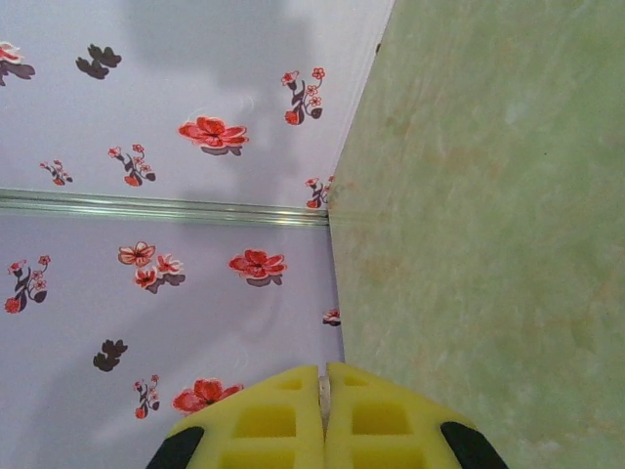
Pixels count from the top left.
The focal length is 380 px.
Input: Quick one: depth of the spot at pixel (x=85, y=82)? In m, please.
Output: 0.569 m
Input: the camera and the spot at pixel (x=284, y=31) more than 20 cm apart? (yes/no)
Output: Yes
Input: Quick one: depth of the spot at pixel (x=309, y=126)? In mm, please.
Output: 667 mm
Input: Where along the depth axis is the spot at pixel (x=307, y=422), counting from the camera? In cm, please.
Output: 6.4 cm
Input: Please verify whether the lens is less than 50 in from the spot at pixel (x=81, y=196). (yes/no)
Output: Yes
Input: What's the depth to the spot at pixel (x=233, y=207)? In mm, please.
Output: 835 mm
